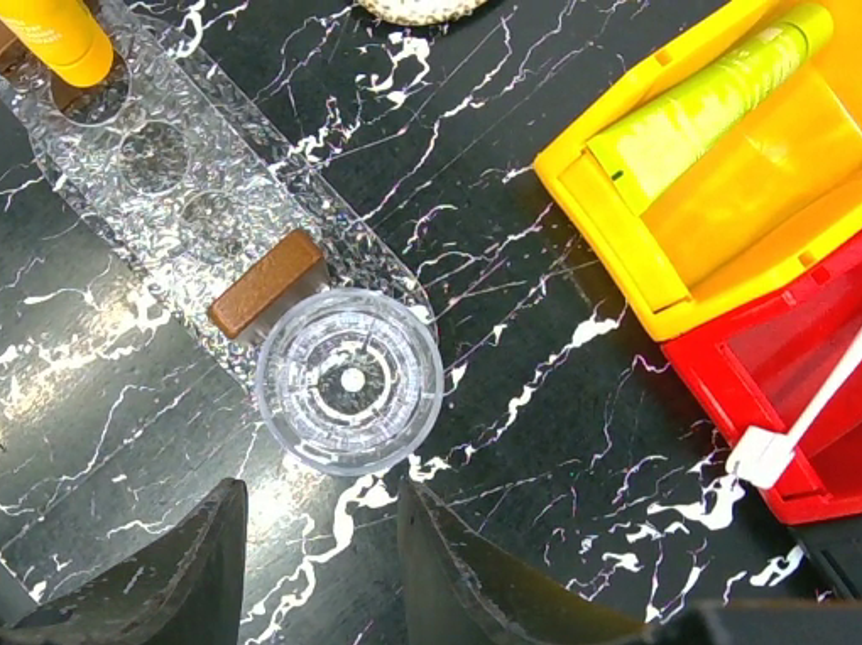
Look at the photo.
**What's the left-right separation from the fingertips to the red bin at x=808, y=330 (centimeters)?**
Maybe 27.4 centimetres to the right.

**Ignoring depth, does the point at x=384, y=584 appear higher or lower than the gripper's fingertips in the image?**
The point at x=384, y=584 is lower in the image.

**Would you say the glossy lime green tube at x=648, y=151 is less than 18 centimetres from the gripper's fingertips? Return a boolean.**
false

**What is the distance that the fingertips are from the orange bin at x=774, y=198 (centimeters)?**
Looks like 36.6 centimetres.

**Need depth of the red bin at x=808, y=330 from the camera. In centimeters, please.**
Roughly 37.3 centimetres from the viewpoint.

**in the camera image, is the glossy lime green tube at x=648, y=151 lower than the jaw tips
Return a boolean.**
False.

